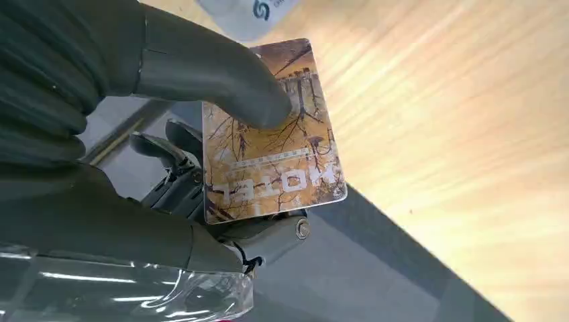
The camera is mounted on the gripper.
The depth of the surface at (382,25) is 6.5 in.
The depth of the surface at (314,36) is 7.2 in.
